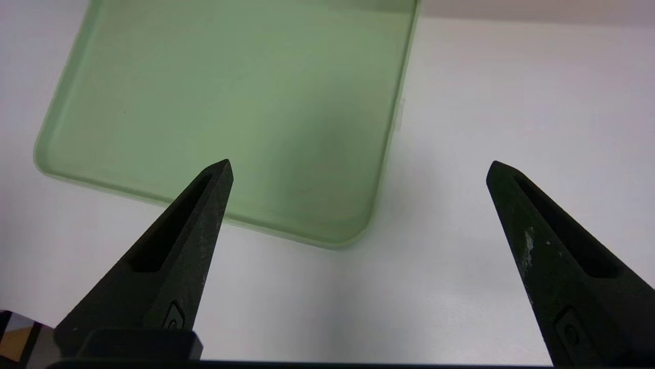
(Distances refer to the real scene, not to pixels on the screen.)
The spot at pixel (270, 117) and the spot at pixel (280, 218) are ten centimetres apart.
From the look of it, the spot at pixel (614, 104) is twenty-six centimetres from the camera.
Between the spot at pixel (546, 172) and the spot at pixel (379, 254), the distance is fifteen centimetres.
The z-distance from the camera to the spot at pixel (280, 218) is thirty centimetres.
